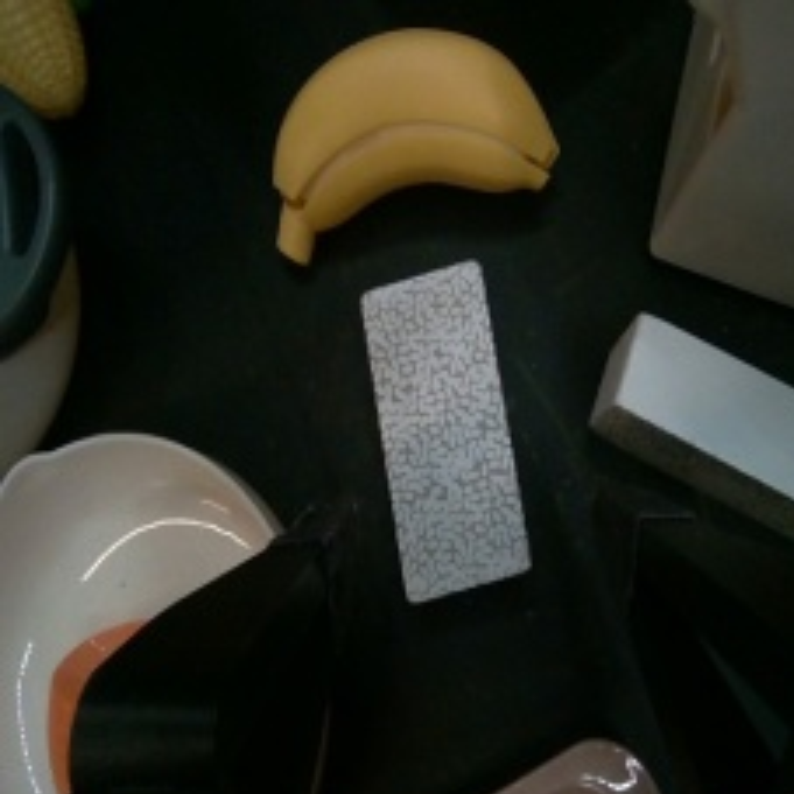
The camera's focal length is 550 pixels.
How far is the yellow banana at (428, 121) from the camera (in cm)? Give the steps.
Actual size ≈ 8.3 cm
Opposite edges: (275, 170), (529, 89)
Size in the image = √((529 - 275)² + (170 - 89)²) = 267 px
Depth = focal length · actual size / size in the image = 550 · 8.3 / 267 = 17.1 cm
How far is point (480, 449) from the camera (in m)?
0.16
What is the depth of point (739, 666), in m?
0.09
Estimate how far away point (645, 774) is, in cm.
15.9
